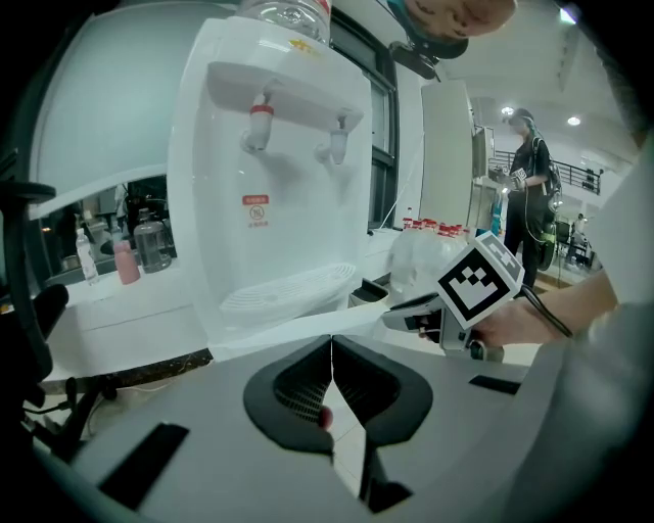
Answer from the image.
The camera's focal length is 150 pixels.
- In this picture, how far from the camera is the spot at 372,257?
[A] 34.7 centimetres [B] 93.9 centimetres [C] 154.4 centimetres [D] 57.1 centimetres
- [B] 93.9 centimetres
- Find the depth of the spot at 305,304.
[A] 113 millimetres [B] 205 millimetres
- [B] 205 millimetres
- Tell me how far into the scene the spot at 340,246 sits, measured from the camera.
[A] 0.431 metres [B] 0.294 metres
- [B] 0.294 metres
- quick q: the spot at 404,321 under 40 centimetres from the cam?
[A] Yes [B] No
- [A] Yes
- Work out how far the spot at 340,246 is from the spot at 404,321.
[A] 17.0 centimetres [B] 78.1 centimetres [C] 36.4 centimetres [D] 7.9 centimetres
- [A] 17.0 centimetres
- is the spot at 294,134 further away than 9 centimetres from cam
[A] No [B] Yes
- [B] Yes
